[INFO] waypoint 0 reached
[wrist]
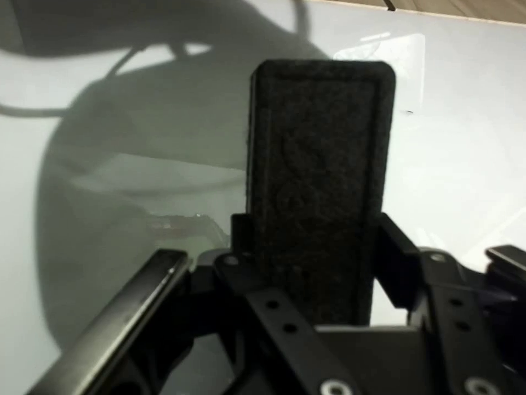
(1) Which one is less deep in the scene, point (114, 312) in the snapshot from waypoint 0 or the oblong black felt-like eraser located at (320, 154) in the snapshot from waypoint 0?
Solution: point (114, 312) in the snapshot from waypoint 0
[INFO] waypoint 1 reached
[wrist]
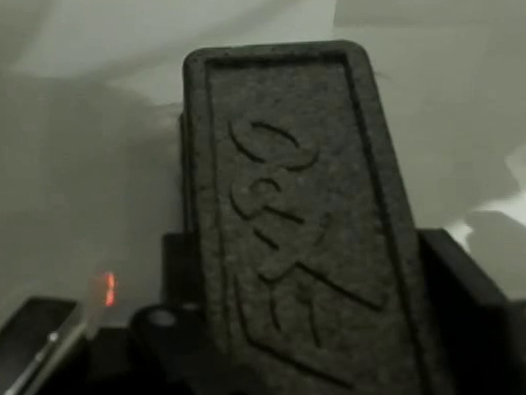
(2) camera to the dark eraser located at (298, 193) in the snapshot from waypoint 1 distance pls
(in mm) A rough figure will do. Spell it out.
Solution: one hundred sixty-seven millimetres
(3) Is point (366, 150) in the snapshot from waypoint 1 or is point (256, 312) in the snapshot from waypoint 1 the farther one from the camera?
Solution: point (366, 150) in the snapshot from waypoint 1
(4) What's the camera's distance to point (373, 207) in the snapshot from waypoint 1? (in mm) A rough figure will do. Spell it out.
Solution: one hundred sixty-seven millimetres
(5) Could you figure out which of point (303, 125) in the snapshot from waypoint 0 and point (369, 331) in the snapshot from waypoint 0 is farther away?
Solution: point (303, 125) in the snapshot from waypoint 0
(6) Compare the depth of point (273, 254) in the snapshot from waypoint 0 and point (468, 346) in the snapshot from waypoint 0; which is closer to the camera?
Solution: point (468, 346) in the snapshot from waypoint 0
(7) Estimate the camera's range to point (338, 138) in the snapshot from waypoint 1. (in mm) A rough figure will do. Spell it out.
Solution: one hundred seventy-eight millimetres
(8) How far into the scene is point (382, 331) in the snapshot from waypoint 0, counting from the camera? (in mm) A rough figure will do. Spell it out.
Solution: ninety-six millimetres
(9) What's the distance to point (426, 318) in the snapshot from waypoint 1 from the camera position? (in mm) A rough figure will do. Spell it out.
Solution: one hundred forty-seven millimetres
